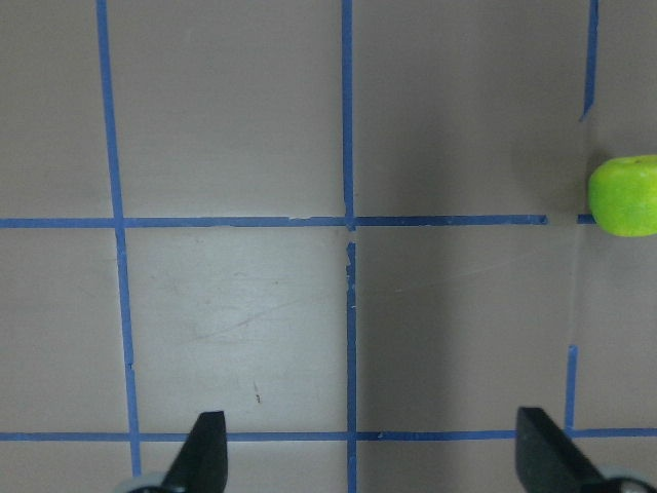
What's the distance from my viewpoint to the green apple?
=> 430 mm
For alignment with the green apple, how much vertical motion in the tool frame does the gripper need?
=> 84 mm up
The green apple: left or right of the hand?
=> Right
